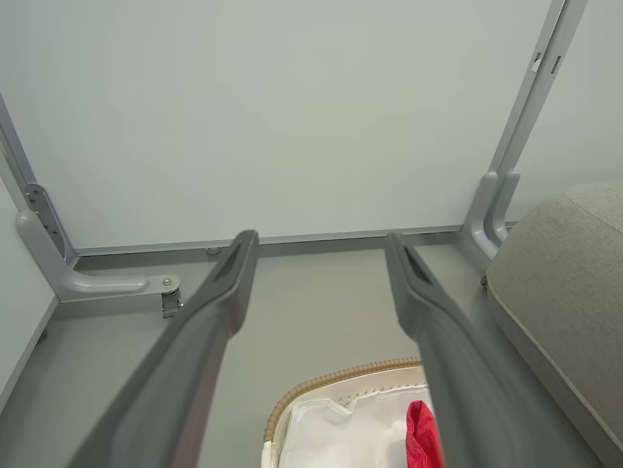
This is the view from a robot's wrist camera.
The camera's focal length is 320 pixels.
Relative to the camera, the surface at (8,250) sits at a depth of 45.4 centimetres.
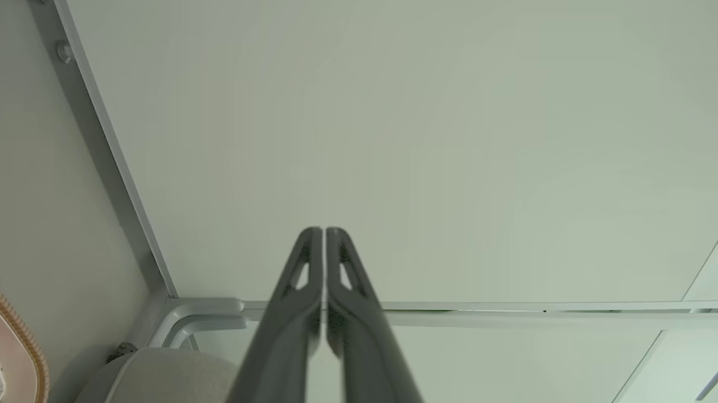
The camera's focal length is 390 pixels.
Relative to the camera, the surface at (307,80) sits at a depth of 64.3 centimetres.
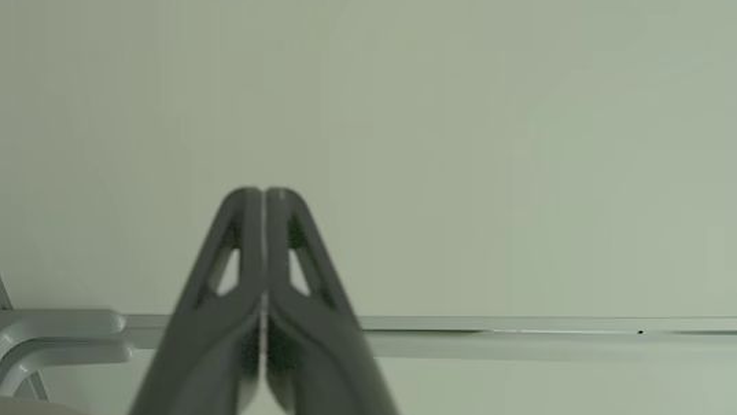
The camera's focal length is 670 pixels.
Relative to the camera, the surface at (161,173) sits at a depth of 73.8 centimetres.
